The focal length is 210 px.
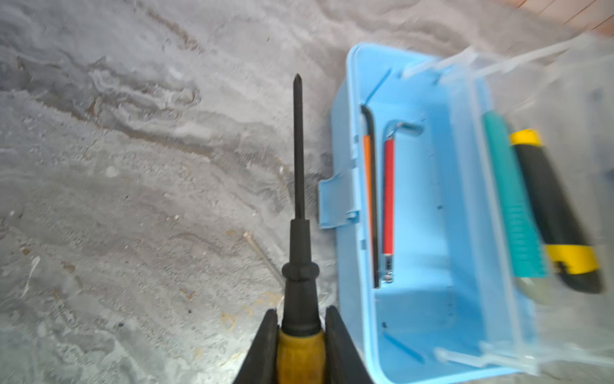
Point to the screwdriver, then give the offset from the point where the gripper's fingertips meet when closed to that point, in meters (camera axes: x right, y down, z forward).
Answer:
(299,253), offset (0.000, -0.029, -0.002)

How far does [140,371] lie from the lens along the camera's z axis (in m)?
0.177

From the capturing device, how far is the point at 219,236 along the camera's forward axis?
8.25 inches

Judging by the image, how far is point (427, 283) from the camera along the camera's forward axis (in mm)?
244

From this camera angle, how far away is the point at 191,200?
0.691 feet

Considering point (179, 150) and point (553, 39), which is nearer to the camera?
point (179, 150)

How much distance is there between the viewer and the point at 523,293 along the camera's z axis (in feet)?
0.565

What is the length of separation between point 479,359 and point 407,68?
244mm

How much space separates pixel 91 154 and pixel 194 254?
130 millimetres

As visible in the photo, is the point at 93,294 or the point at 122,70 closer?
the point at 93,294

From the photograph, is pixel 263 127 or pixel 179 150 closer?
pixel 179 150

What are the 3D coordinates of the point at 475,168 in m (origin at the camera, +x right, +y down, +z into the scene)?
(0.149, -0.024, 0.182)

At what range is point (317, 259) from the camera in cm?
22.5

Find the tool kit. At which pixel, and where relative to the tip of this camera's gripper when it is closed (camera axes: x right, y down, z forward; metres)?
[347, 266], offset (0.043, 0.006, 0.098)

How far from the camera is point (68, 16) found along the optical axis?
0.220 m

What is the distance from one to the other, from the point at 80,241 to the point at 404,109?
1.207ft

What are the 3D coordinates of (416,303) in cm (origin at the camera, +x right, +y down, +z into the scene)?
(12.7, 10.8, 23.7)

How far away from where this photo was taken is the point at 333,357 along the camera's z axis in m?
0.069

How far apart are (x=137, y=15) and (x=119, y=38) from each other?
3.5 cm
